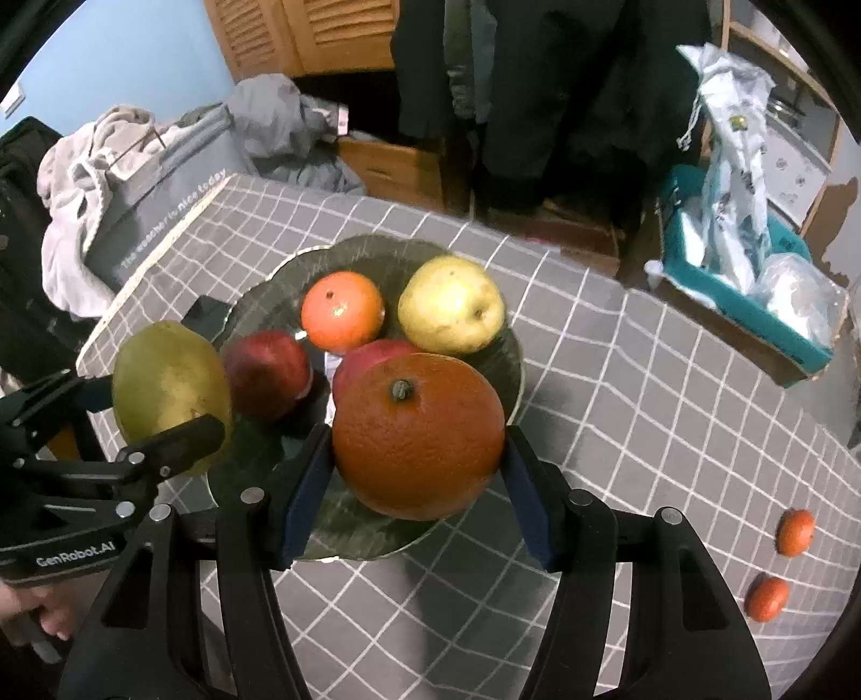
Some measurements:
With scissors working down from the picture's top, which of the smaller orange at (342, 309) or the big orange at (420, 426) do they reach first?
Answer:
the smaller orange
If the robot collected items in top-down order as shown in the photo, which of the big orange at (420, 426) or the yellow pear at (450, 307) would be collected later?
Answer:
the big orange
